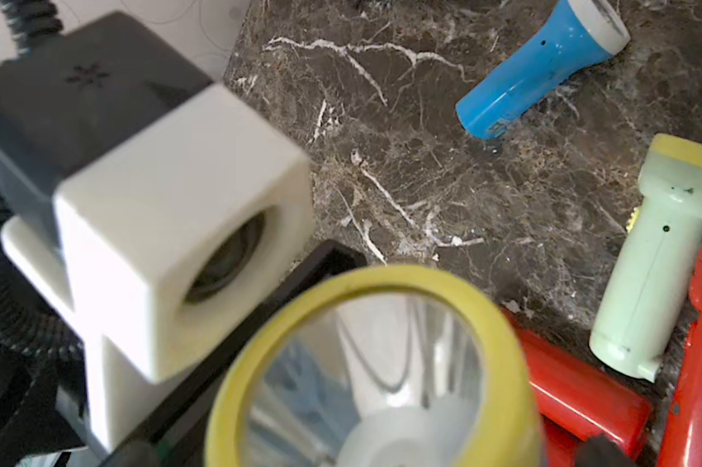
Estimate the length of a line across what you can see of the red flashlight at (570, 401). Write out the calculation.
Physical span: about 3.7 cm
Endpoints: (557, 424), (593, 366)
Span in pixels = sqrt((593 - 557)^2 + (424 - 366)^2) = 68 px
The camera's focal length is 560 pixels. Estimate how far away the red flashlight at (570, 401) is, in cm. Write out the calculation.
Depth = focal length * physical span / span in pixels = 560 * 3.7 / 68 = 30.5 cm
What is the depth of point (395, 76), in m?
0.502
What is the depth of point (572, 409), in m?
0.308
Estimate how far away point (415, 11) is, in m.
0.498
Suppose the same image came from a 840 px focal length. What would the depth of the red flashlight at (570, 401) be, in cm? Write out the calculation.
Depth = focal length * physical span / span in pixels = 840 * 3.7 / 68 = 45.7 cm
